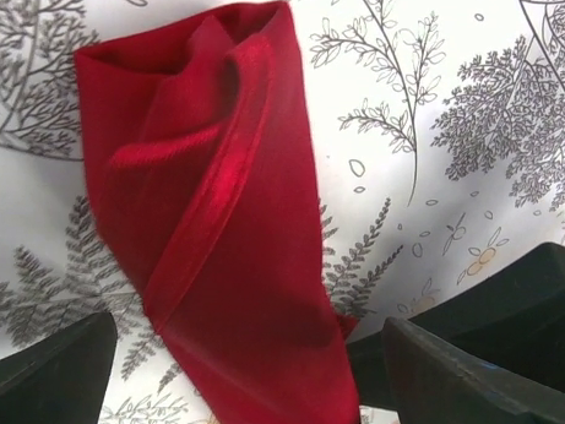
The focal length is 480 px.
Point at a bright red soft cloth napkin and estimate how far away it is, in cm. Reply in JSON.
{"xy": [200, 166], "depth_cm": 10.1}
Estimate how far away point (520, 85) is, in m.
0.16
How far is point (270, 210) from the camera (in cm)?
11.5
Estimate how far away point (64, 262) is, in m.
0.13
